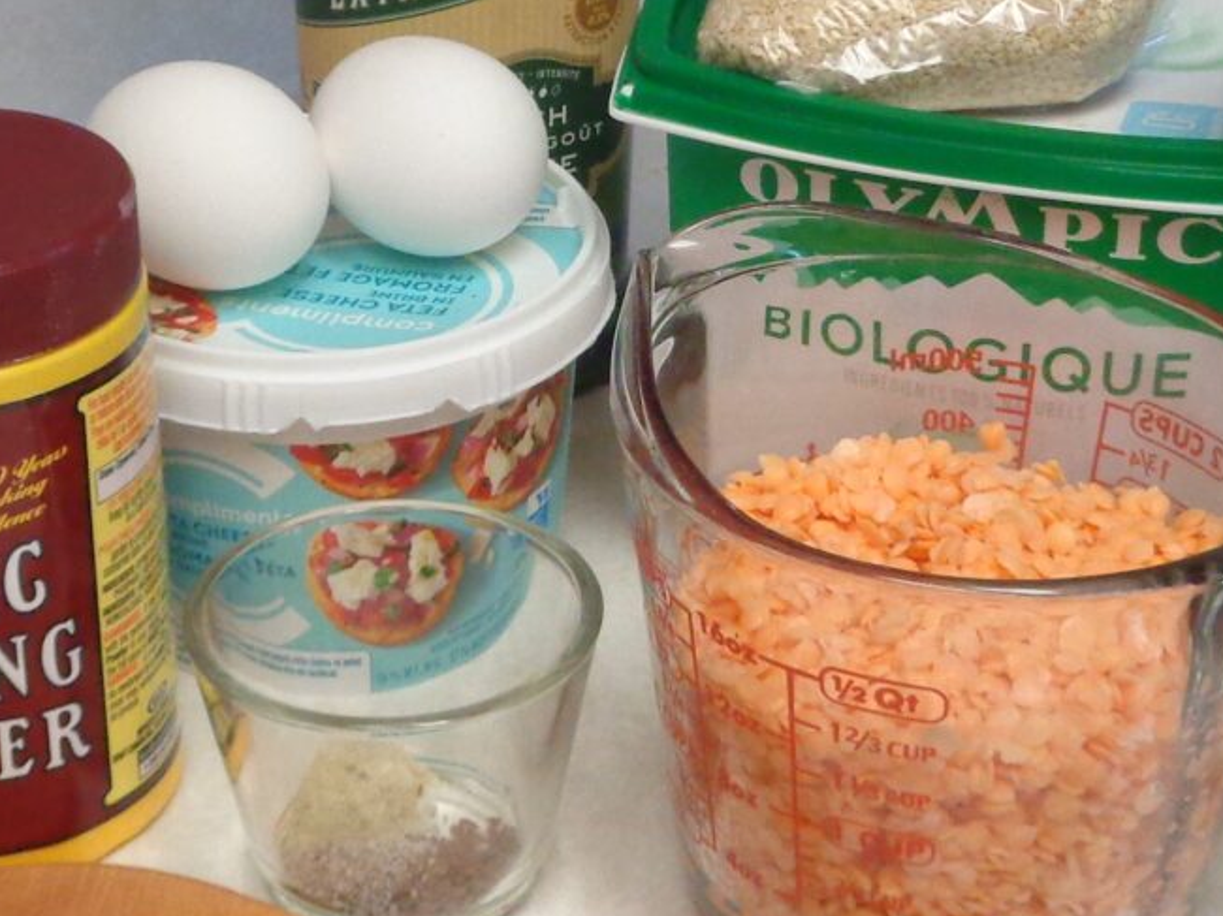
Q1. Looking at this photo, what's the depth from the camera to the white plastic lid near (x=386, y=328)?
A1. 0.683 m

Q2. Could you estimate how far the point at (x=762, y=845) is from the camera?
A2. 0.633 m

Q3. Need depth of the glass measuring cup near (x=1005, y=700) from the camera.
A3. 0.605 m

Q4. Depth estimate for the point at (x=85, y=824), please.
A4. 0.662 m

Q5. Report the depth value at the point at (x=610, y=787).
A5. 0.697 m

